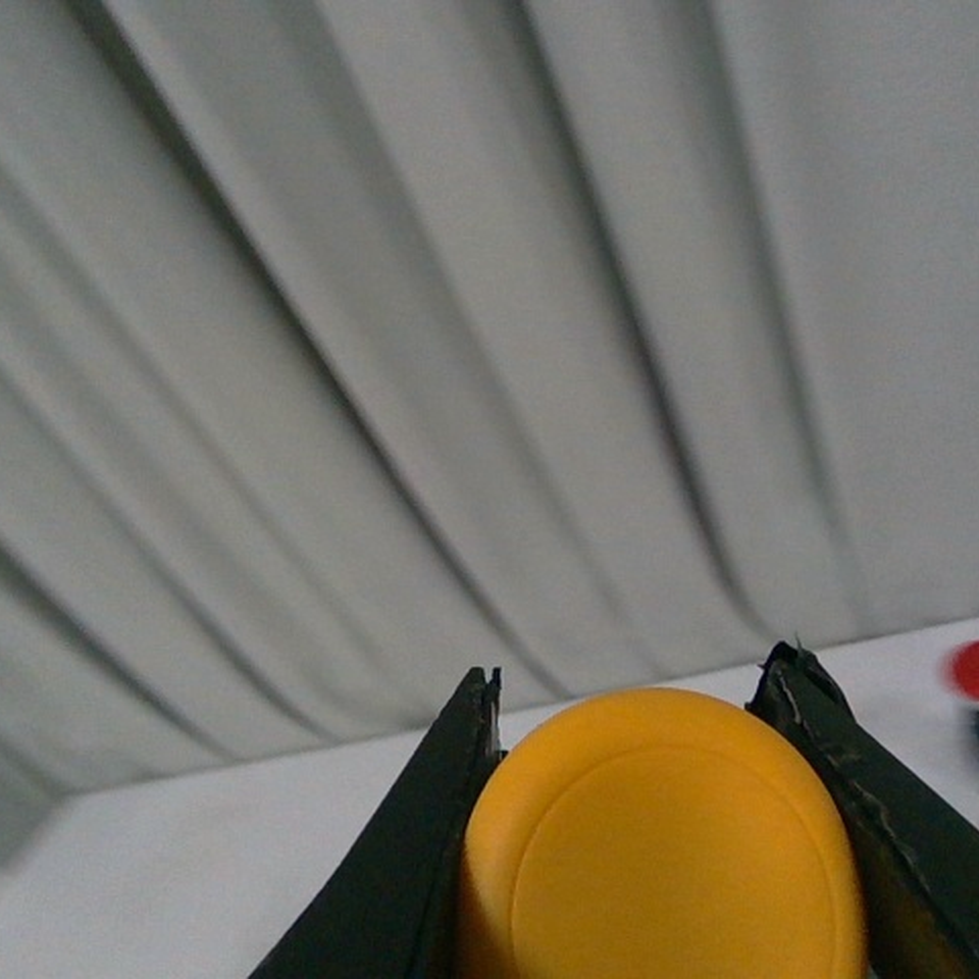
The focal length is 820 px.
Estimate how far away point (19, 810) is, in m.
0.842
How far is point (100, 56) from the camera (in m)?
0.380
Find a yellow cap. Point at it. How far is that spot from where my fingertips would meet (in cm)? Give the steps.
Where the fingertips would meet: at (593, 682), depth: about 10.0 cm
Yellow cap: at (653, 837), depth: about 7.2 cm
Ahead = object depth - fingertip depth = 7.2 - 10.0 = -2.8 cm
Right of the fingertips: about 0.3 cm
Down from the fingertips: about 0.8 cm
Total distance = sqrt(ahead^2 + right^2 + down^2) = sqrt((-2.8)^2 + 0.3^2 + 0.8^2) = 2.9 cm
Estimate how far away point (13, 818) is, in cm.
84.1
